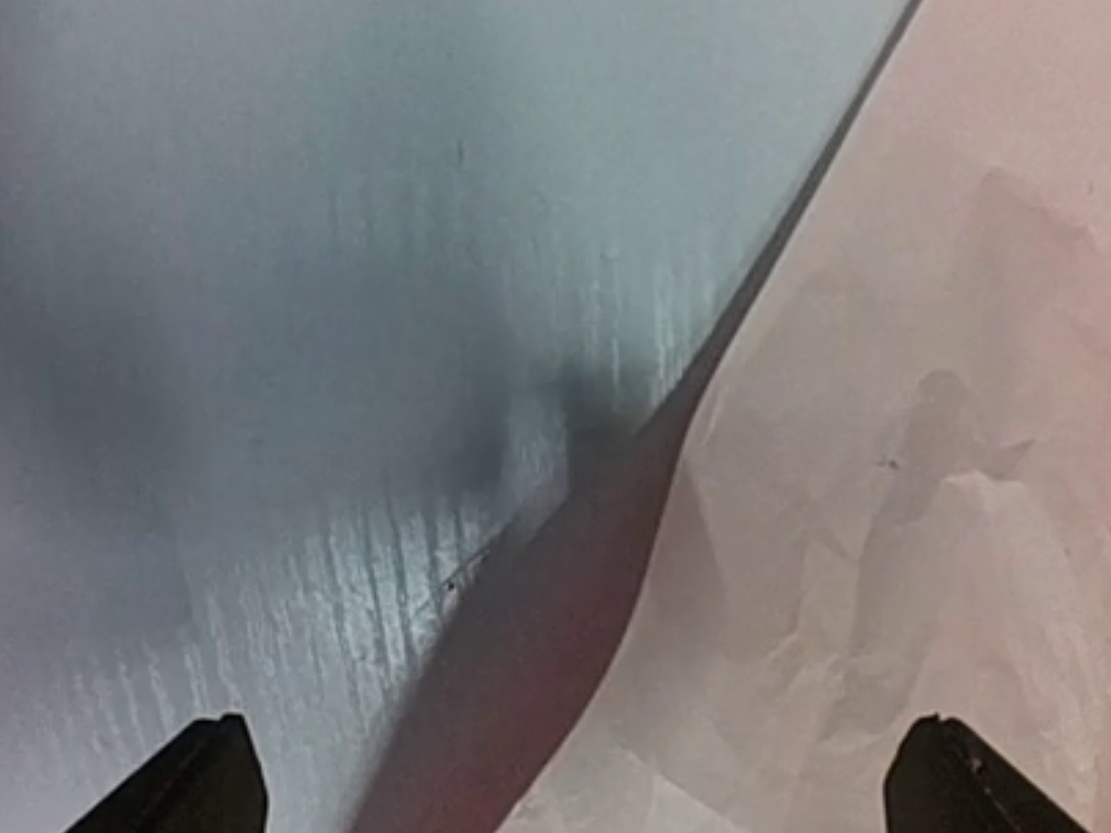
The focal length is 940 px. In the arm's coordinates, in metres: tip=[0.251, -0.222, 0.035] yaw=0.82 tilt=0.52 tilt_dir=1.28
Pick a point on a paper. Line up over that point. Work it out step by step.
Paper: pixel (1090, 449)
Going straight down, the gripper lands at: (474, 620)
Offset right in the picture ≈ 0.136 m
Offset up in the picture ≈ 0.000 m
Picture right, in the arm's axes = (cos(yaw), sin(yaw)) = (cos(0.82), sin(0.82)) = (0.682, 0.731)
Picture up, in the arm's axes = (-sin(yaw), cos(yaw)) = (-0.731, 0.682)
Move = offset right * picture right + offset up * picture up = 0.136 * (0.682, 0.731) + 0.000 * (-0.731, 0.682) = (0.093, 0.099) m
New position = tip + move = (0.251, -0.222) + (0.093, 0.099) = (0.344, -0.123) m
Length of the move = sqrt(0.093^2 + 0.099^2) = 0.136 m
Lined up before moving (within 0.02 m)? 0.136 >= 0.02, so no
